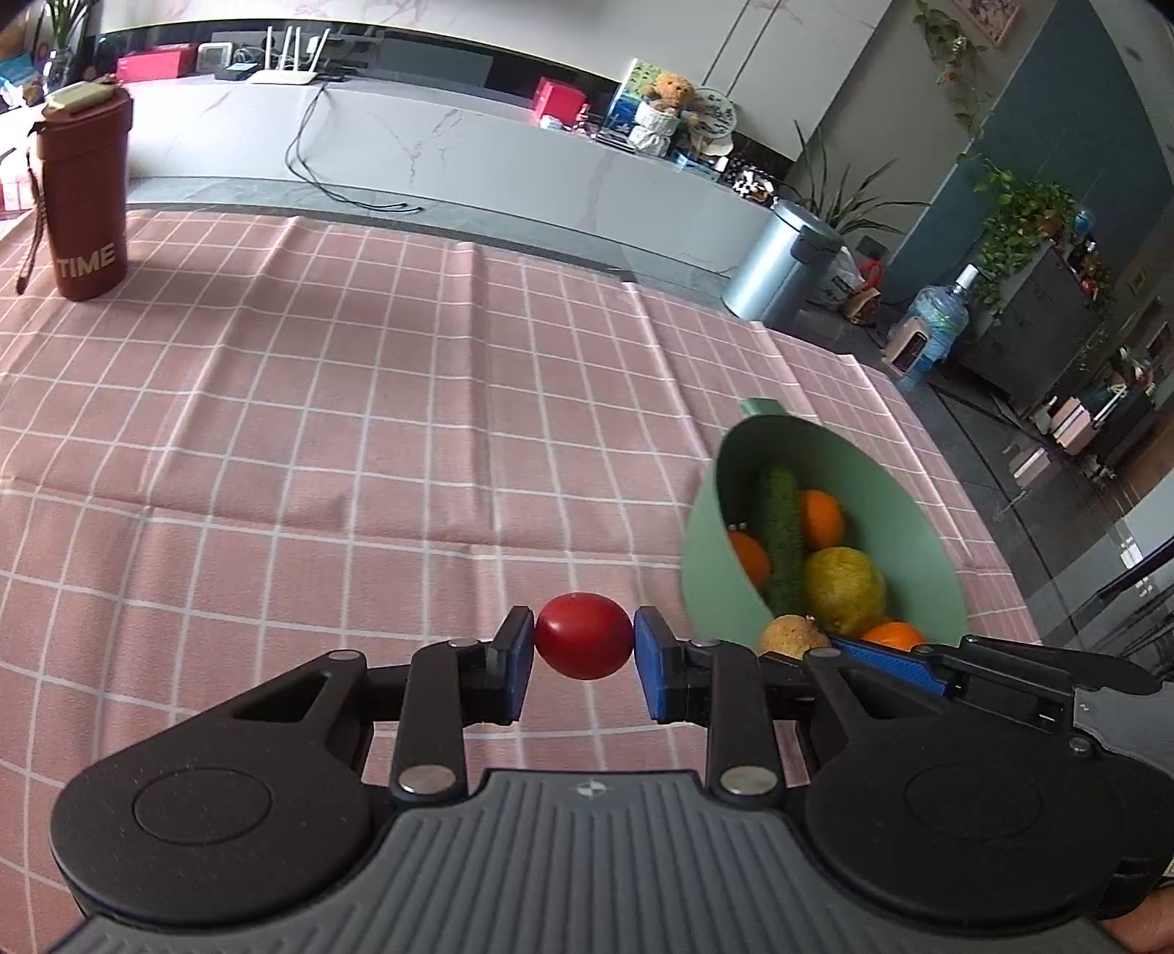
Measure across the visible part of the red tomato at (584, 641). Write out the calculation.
Physical size ≈ 2.4 cm
Opposite edges: (584, 593), (584, 679)
Apparent size = 679 − 593 = 86 px
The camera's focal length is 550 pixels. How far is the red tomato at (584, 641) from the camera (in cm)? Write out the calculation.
Depth = focal length × physical size / apparent size = 550 × 2.4 / 86 = 15.3 cm
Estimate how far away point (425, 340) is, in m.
0.37
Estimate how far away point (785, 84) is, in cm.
144.6
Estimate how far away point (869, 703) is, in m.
0.08
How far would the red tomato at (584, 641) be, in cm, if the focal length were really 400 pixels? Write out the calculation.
Depth = focal length × physical size / apparent size = 400 × 2.4 / 86 = 11.2 cm
